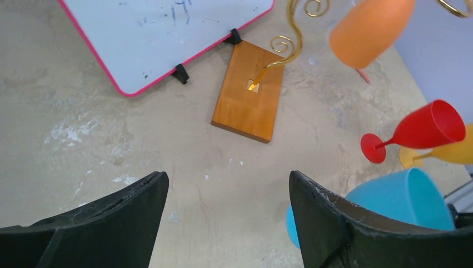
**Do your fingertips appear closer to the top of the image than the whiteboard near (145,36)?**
no

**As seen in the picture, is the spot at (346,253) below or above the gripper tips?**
below

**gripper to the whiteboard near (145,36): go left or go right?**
left

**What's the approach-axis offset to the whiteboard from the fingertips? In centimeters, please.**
29.3

